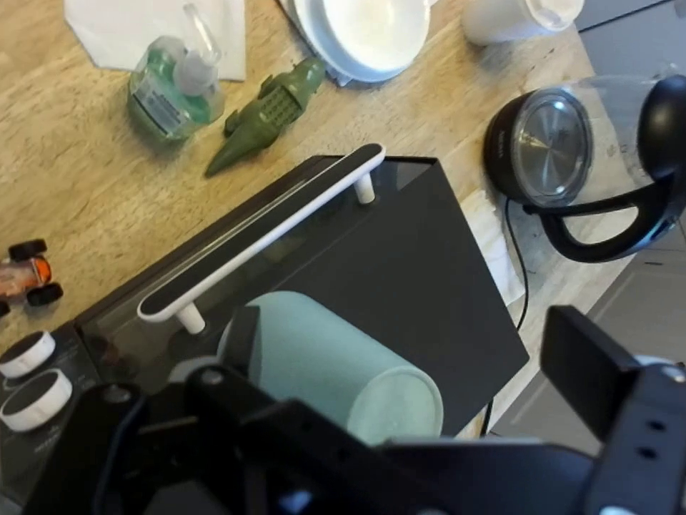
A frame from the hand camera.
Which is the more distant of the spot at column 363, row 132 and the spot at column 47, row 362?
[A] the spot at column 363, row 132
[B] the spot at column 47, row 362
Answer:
A
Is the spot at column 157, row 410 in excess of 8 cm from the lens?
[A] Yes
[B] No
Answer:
A
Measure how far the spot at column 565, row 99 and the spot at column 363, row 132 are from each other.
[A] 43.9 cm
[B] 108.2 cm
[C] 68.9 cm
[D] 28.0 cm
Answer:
D
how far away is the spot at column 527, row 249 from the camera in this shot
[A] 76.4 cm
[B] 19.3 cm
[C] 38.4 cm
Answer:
A
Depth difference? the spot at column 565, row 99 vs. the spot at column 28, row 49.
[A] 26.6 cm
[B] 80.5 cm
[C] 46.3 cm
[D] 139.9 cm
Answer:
A
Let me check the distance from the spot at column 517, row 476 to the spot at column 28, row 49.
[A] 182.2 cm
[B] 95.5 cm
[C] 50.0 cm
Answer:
C
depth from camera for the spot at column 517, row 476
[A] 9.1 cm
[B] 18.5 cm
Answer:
A
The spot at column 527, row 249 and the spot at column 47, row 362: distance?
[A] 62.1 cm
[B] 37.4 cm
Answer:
A
